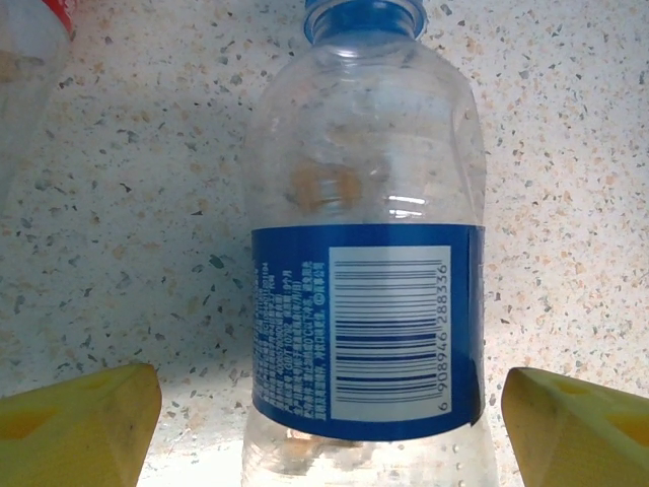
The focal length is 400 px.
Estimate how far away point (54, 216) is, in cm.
11.1
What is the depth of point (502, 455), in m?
0.15
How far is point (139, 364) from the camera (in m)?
0.09
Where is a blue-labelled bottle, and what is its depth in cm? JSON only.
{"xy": [330, 411], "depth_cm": 7.7}
